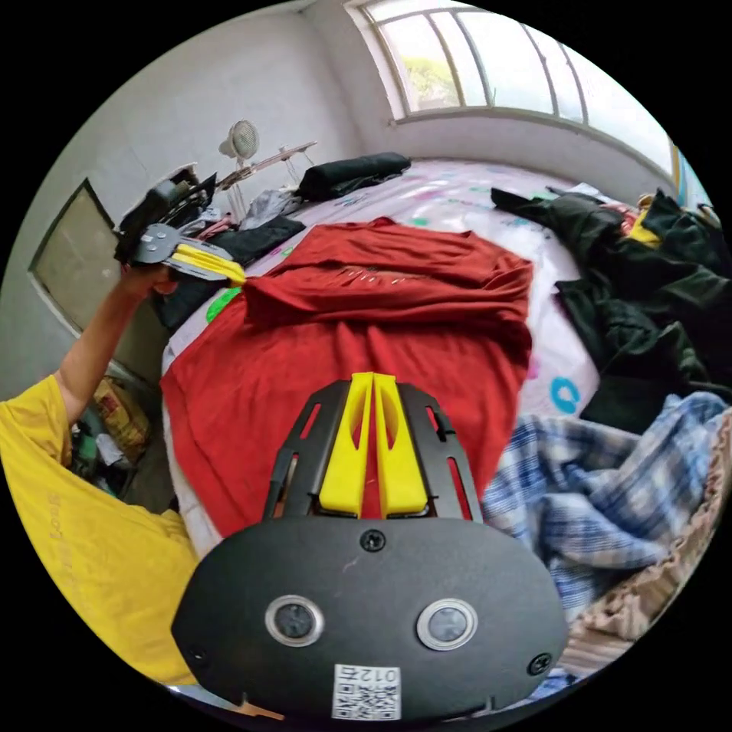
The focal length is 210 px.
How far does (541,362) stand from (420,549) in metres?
0.290

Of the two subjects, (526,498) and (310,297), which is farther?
(310,297)

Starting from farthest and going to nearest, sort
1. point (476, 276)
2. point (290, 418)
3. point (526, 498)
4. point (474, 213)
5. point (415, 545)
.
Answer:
1. point (474, 213)
2. point (476, 276)
3. point (290, 418)
4. point (526, 498)
5. point (415, 545)

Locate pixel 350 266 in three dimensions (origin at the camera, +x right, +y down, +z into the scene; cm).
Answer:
(-3.3, -21.5, 43.7)

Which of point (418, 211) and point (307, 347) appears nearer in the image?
point (307, 347)

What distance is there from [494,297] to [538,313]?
0.289ft

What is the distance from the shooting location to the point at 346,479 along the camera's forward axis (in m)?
0.065

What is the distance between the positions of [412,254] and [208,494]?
543 millimetres

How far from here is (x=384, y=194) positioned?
801mm

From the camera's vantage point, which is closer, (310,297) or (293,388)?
(293,388)

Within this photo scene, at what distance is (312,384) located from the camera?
0.288m

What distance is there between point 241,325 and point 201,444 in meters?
0.266

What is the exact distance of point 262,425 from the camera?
0.266 m

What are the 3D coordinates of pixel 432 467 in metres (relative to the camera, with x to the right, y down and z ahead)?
(0.023, 0.035, 0.067)

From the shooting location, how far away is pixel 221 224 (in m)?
0.782

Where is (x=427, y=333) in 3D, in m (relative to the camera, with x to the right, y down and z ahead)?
(0.086, -0.047, 0.293)

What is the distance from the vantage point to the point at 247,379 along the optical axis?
1.044 feet

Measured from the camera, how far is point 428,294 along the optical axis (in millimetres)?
305

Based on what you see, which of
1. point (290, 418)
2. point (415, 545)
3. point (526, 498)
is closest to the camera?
point (415, 545)

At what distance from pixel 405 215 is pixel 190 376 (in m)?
0.727

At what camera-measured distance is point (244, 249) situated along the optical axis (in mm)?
636

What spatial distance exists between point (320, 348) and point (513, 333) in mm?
274

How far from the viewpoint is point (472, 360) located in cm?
25.2
